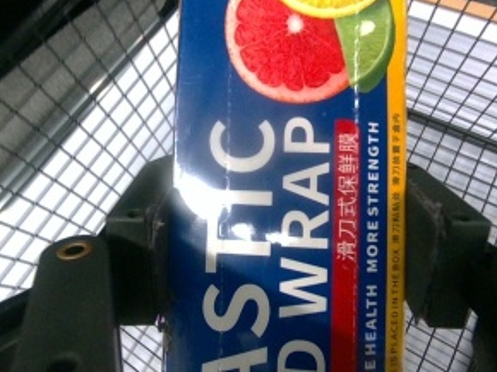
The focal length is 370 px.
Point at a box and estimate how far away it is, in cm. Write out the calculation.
Pixel: (285, 247)
Edge pixels: (176, 164), (404, 166)
Apparent size = √((404 − 176)² + (166 − 164)²) = 228 px
Physical size ≈ 4.5 cm
Depth = focal length × physical size / apparent size = 370 × 4.5 / 228 = 7.3 cm
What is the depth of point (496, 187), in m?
0.231
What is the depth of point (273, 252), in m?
0.069
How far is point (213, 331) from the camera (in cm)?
6.8
